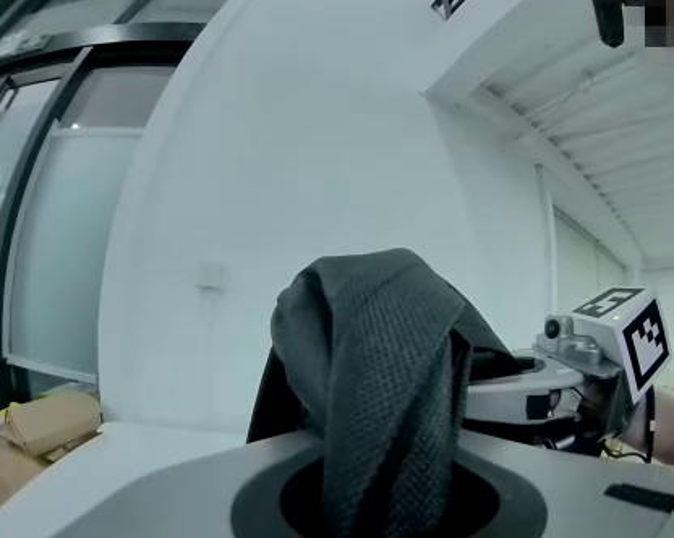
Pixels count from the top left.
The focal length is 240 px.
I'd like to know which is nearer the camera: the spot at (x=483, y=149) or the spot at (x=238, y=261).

spot at (x=238, y=261)

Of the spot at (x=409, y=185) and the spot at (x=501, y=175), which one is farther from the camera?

spot at (x=501, y=175)

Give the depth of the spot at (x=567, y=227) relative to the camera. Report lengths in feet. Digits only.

6.1

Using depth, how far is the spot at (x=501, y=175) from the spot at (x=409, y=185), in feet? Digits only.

2.6

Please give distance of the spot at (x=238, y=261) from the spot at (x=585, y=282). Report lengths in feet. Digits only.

10.6

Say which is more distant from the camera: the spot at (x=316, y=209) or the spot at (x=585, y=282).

spot at (x=585, y=282)

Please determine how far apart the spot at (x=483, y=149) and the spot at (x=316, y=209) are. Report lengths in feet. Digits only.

3.8

